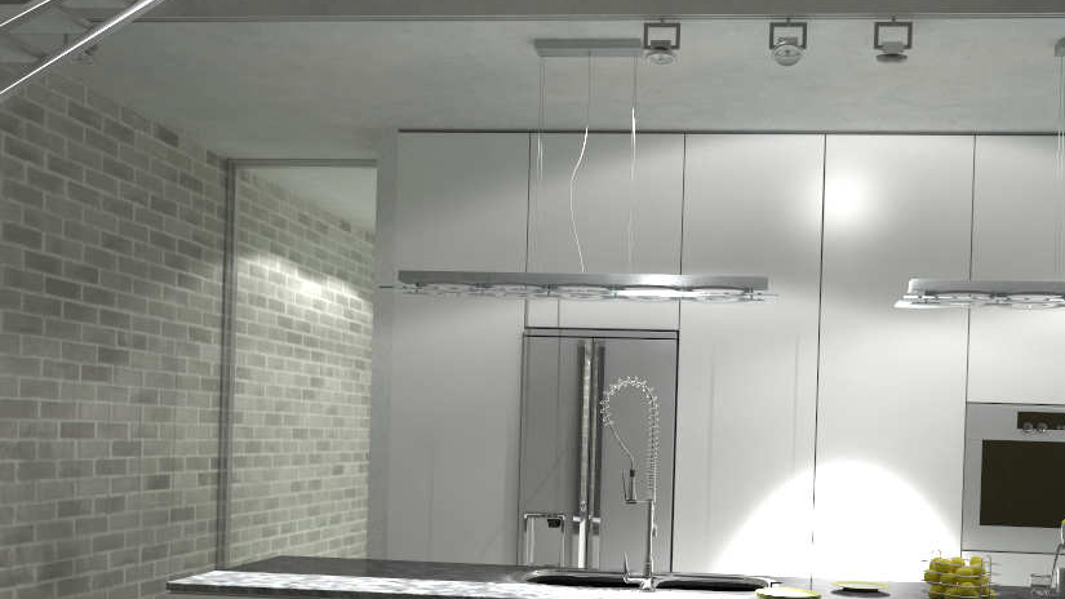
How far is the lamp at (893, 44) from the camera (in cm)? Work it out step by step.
Edges: (893, 19), (893, 63)
Actual size ≈ 15.3 cm
Apparent size = 63 − 19 = 44 px
Focal length ≈ 1140 px
Distance = focal length × actual size ÷ apparent size = 1140 × 15.3 ÷ 44 = 396.4 cm
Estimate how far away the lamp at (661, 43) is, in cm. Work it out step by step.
Edges: (663, 21), (663, 65)
Actual size ≈ 15.6 cm
Apparent size = 65 − 21 = 44 px
Distance = focal length × actual size ÷ apparent size = 1140 × 15.6 ÷ 44 = 404.2 cm
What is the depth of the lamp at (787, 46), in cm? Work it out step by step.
Edges: (787, 20), (787, 66)
Actual size ≈ 16.3 cm
Apparent size = 66 − 20 = 46 px
Distance = focal length × actual size ÷ apparent size = 1140 × 16.3 ÷ 46 = 404.0 cm
